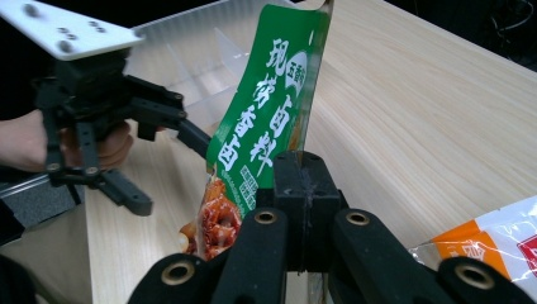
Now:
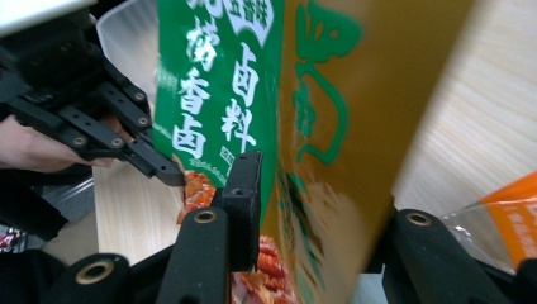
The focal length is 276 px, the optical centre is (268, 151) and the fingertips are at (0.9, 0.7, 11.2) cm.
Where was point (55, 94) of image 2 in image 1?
[91, 107]
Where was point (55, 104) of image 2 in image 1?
[88, 115]
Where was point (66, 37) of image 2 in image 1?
[115, 62]
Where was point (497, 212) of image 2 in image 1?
[442, 249]
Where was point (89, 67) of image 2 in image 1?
[119, 90]
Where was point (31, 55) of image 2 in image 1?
[90, 74]
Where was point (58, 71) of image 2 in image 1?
[98, 88]
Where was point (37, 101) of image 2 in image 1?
[75, 111]
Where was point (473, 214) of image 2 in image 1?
[426, 249]
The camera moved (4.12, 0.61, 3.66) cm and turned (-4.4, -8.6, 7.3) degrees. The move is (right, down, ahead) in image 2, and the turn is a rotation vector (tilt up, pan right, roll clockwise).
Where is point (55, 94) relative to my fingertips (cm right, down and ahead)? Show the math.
In image 1: (91, 107)
Lens distortion: small
Without the rotation = (91, 107) rotated by (4.4, 8.6, -7.3) degrees = (138, 108)
Disparity in x = 138 - 55 = 83 px
Pixels from centre = 138 - 268 = -130 px
Depth = (focal length * move right - pixels from centre * move ahead) / disparity = (276 * 4.12 - (-130) * 3.66) / 83 = (1137.12 - (-475.8)) / 83 = 1612.92 / 83 = 19.4 cm
Right of the camera: about -15.1 cm
Down from the camera: about -4.1 cm
From the fingertips = (right, down, depth) - fingertips = (-15.1, -4.1, 19.4) - (0.9, 0.7, 11.2) = (-16.0, -4.8, 8.2) cm
Between the fingers? no
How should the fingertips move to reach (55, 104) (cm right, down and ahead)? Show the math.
In image 1: (88, 115)
Lens distortion: small
Without the rotation = (88, 115) rotated by (4.4, 8.6, -7.3) degrees = (137, 116)
Disparity in x = 137 - 55 = 82 px
Pixels from centre = 137 - 268 = -131 px
Depth = (focal length * move right - pixels from centre * move ahead) / disparity = (276 * 4.12 - (-131) * 3.66) / 82 = (1137.12 - (-479.46)) / 82 = 1616.58 / 82 = 19.7 cm
Right of the camera: about -15.4 cm
Down from the camera: about -3.4 cm
From the fingertips = (right, down, depth) - fingertips = (-15.4, -3.4, 19.7) - (0.9, 0.7, 11.2) = (-16.3, -4.1, 8.5) cm
Between the fingers? no
